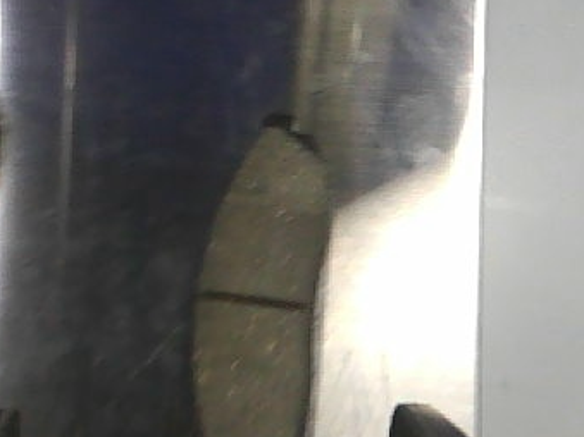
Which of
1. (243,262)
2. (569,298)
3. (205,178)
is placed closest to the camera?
(243,262)

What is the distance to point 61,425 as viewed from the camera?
0.249m

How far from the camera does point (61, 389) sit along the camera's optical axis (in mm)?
252

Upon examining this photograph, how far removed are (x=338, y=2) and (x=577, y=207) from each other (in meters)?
0.835

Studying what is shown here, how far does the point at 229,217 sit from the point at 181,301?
3.0 centimetres

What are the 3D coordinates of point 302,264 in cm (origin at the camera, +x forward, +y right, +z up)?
(25.4, 0.3, -1.4)

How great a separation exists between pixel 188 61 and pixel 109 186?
51 mm

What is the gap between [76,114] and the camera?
27.7 centimetres

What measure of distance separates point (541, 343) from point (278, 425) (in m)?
0.840

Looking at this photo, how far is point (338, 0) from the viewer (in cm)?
29.5

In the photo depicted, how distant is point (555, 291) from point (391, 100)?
2.662 ft

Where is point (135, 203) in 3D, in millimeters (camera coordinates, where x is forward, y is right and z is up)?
(270, -50, 5)

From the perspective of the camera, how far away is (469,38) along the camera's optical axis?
0.966 feet

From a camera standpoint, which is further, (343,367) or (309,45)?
(309,45)

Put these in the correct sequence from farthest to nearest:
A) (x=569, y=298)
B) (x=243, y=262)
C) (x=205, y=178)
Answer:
(x=569, y=298)
(x=205, y=178)
(x=243, y=262)

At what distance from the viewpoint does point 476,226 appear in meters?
0.277

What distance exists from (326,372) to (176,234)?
0.208 ft

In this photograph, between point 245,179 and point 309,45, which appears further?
point 309,45

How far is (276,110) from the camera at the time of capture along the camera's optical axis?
0.281m

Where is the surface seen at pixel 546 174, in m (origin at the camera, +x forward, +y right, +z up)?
(1.066, 0.302, 0.051)

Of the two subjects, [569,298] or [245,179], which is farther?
[569,298]

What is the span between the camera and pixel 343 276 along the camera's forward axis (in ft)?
0.874

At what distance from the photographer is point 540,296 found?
103.5 cm
